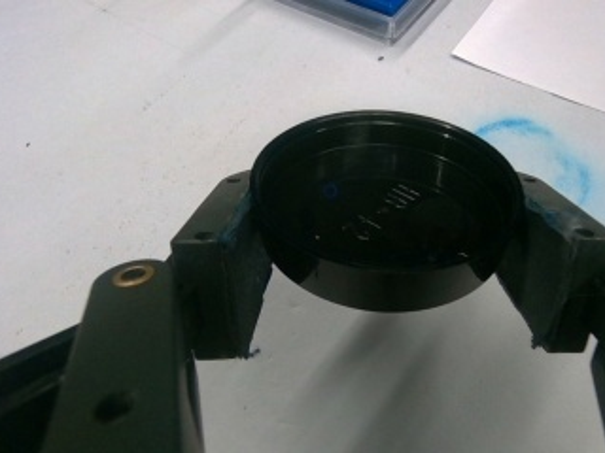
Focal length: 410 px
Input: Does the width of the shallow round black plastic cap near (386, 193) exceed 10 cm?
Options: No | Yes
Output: No
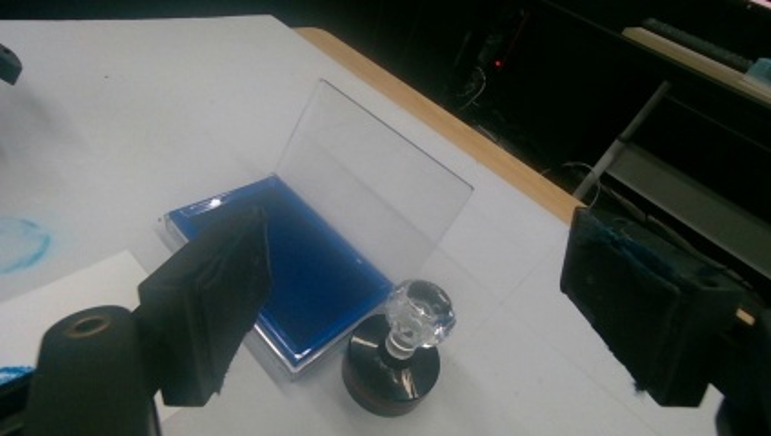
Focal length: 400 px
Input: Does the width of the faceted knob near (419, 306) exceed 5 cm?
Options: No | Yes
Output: No
